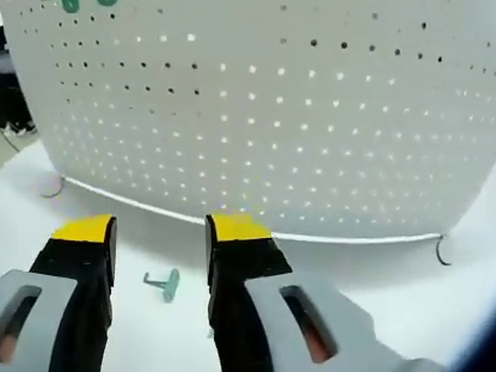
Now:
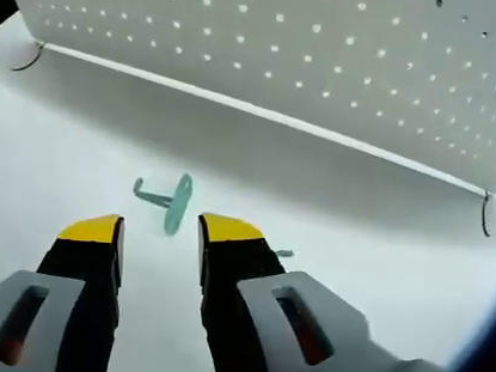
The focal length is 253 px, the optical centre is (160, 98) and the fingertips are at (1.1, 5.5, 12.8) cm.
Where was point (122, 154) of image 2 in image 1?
[133, 258]
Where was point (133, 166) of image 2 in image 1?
[142, 265]
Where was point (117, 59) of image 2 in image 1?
[129, 195]
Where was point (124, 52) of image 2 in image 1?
[135, 188]
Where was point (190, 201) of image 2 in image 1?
[180, 284]
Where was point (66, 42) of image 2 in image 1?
[85, 177]
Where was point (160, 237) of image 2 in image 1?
[158, 305]
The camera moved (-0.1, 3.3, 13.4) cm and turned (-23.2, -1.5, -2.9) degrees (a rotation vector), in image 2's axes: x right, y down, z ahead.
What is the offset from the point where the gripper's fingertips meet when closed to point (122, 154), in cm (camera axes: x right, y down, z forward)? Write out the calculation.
Same point in image 1: (133, 258)
Lens distortion: too large to triangulate
Estimated depth ≈ 20.9 cm
Right of the camera = (x - centre x) · depth / focal length = (122 - 160) · 20.9 / 253 = -3.1 cm
Down from the camera = (y - centre y) · depth / focal length = (154 - 98) · 20.9 / 253 = 4.6 cm
Offset = (right, down, depth) - fingertips = (-3.1, 4.6, 20.9) - (1.1, 5.5, 12.8) = (-4.2, -0.9, 8.1) cm
Would the fingertips close on that exact spot? no
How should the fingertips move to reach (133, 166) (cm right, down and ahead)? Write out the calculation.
Same point in image 1: (142, 265)
Lens distortion: too large to triangulate
Estimated depth ≈ 20.1 cm
Right of the camera ≈ -2.2 cm
Down from the camera ≈ 5.6 cm
Offset = (right, down, depth) - fingertips = (-2.2, 5.6, 20.1) - (1.1, 5.5, 12.8) = (-3.3, 0.1, 7.3) cm
Would the fingertips close on that exact spot? no
